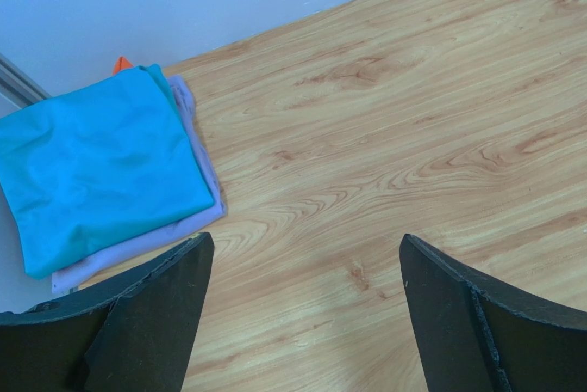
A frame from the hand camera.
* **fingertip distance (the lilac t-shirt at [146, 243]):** 0.33 m
